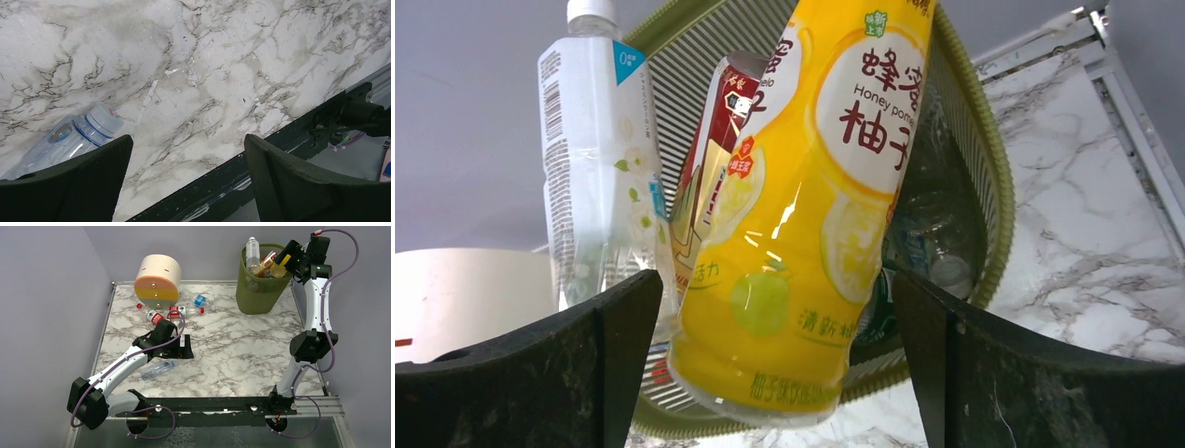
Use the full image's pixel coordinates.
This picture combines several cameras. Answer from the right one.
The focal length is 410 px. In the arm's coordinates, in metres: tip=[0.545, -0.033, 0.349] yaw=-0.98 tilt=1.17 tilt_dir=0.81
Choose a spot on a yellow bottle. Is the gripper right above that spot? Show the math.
Yellow bottle: at (805, 205)
Where the gripper would land: (774, 276)
Gap right in the picture: about 0.022 m
Gap up in the picture: about 0.019 m
Picture right, in the arm's axes = (cos(yaw), sin(yaw)) = (cos(-0.98), sin(-0.98)) = (0.557, -0.830)
Picture up, in the arm's axes = (-sin(yaw), cos(yaw)) = (0.830, 0.557)
Move = gap right * picture right + gap up * picture up = 0.022 * (0.557, -0.830) + 0.019 * (0.830, 0.557) = (0.028, -0.008) m
New position = tip + move = (0.545, -0.033) + (0.028, -0.008) = (0.573, -0.041) m
Length of the move = sqrt(0.028^2 + (-0.008)^2) = 0.029 m
Lined up (within 0.02 m)? 0.029 >= 0.02, so no
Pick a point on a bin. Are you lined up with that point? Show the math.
Bin: at (992, 187)
Where the gripper would land: (774, 276)
Gap right in the picture: about 0.075 m
Gap up in the picture: about 0.035 m
Picture right, in the arm's axes = (cos(yaw), sin(yaw)) = (cos(-0.98), sin(-0.98)) = (0.557, -0.830)
Picture up, in the arm's axes = (-sin(yaw), cos(yaw)) = (0.830, 0.557)
Move = gap right * picture right + gap up * picture up = 0.075 * (0.557, -0.830) + 0.035 * (0.830, 0.557) = (0.071, -0.043) m
New position = tip + move = (0.545, -0.033) + (0.071, -0.043) = (0.616, -0.076) m
Length of the move = sqrt(0.071^2 + (-0.043)^2) = 0.083 m
Lined up (within 0.02 m)? 0.083 >= 0.02, so no
